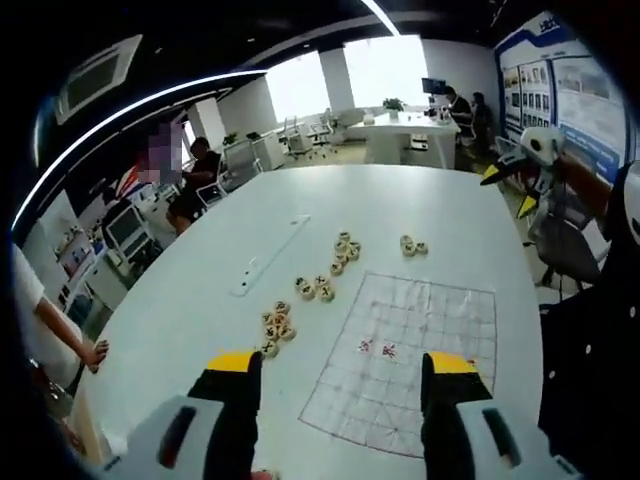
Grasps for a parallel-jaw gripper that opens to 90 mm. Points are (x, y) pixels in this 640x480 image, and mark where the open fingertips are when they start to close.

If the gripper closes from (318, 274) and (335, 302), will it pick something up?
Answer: Yes

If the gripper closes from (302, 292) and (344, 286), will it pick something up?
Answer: No

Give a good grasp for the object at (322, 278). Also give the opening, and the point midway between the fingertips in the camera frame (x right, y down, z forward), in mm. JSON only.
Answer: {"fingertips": [[318, 274], [329, 306]], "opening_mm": 81, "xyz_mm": [-22, 54, 379]}

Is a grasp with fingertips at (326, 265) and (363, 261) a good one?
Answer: Yes

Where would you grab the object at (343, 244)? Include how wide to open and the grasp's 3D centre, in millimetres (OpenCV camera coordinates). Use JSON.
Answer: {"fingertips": [[327, 255], [369, 255]], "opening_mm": 89, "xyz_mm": [27, -8, 433]}

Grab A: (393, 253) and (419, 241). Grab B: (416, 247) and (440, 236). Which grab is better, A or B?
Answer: A

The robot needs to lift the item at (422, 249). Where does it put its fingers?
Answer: [[401, 257], [418, 241]]

